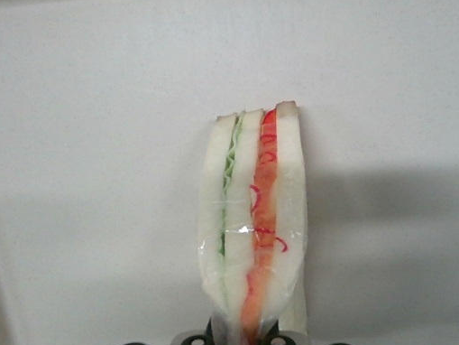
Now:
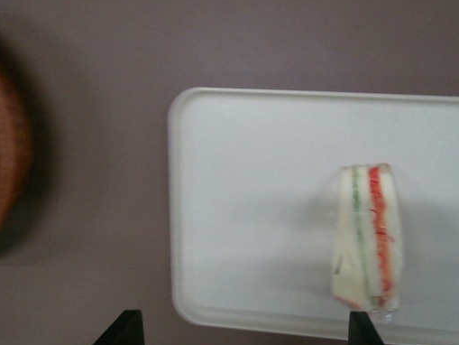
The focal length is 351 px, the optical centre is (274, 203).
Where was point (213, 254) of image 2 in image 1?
[44, 282]
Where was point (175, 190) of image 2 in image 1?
out of view
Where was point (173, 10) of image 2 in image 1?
out of view
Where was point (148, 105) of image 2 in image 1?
out of view
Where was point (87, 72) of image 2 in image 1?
out of view
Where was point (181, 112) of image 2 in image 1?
out of view
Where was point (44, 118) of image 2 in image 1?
out of view
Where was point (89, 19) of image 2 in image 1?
out of view
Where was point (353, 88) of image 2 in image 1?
out of view
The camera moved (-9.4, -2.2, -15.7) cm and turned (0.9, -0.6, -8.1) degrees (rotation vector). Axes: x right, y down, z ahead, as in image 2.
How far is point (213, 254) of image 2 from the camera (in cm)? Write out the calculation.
Same point in image 1: (44, 282)
Lens distortion: small
Without the rotation = (44, 282) rotated by (-0.9, 0.6, 8.1) degrees = (39, 254)
Disparity in x = 39 − 213 = -174 px
Pixels from centre = 39 − 274 = -235 px
Depth = (focal length × move right − pixels from centre × move ahead) ÷ disparity = (351 × (-9.4) − (-235) × (-15.7)) ÷ (-174) = (-3299.4 − 3689.5) ÷ (-174) = -6988.9 ÷ (-174) = 40.2 cm
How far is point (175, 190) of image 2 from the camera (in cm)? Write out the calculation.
Same point in image 1: out of view, so can't triangulate
Estimated depth ≈ 39.1 cm
